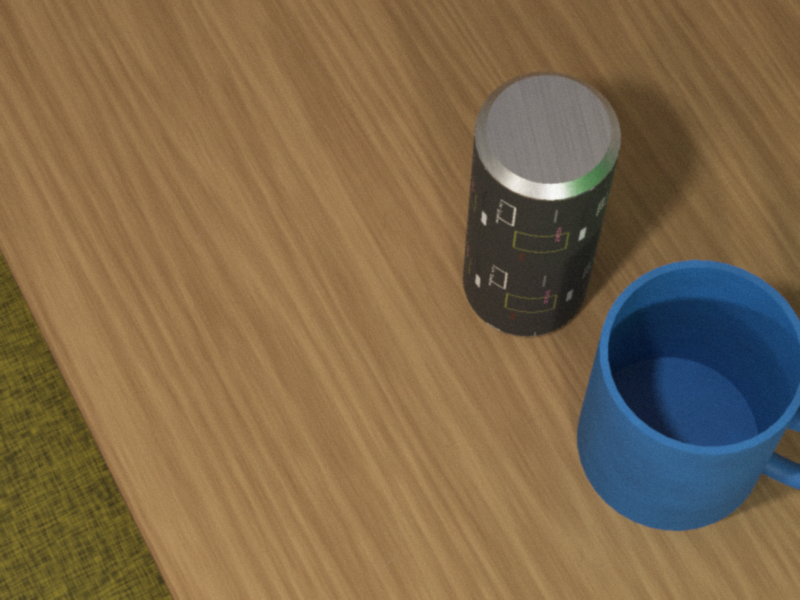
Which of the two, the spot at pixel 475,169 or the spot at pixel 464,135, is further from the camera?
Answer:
the spot at pixel 464,135
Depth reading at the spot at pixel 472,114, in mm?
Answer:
832 mm
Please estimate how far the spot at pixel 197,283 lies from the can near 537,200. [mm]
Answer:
188 mm
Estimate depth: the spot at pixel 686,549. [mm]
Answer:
751 mm
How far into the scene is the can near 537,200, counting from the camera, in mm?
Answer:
670 mm
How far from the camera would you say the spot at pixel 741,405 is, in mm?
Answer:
772 mm
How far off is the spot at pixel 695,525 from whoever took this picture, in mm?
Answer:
750 mm
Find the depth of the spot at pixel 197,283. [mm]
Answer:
798 mm
